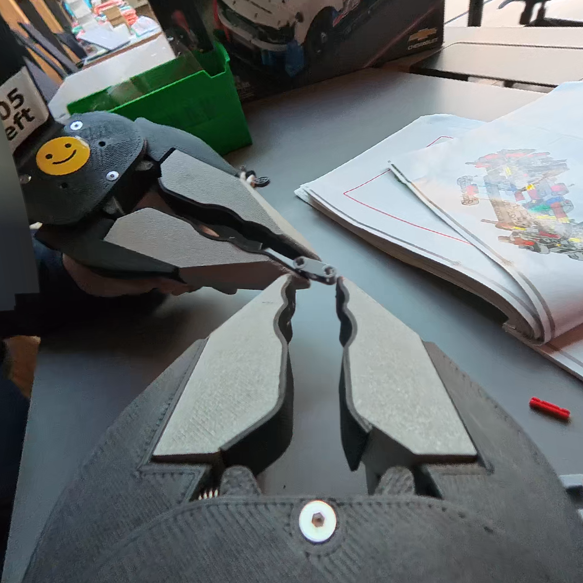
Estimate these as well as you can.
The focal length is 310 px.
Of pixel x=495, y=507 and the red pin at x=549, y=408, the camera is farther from the red pin at x=549, y=408.
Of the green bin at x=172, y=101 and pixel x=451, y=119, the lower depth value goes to pixel x=451, y=119.
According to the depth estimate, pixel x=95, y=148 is 176 mm from the camera.
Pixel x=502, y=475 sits 55 mm from the camera.
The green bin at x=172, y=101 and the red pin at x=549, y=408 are 499 mm apart.
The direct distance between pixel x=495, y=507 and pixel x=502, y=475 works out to 7 mm.
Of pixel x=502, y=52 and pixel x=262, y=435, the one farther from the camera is pixel x=502, y=52.
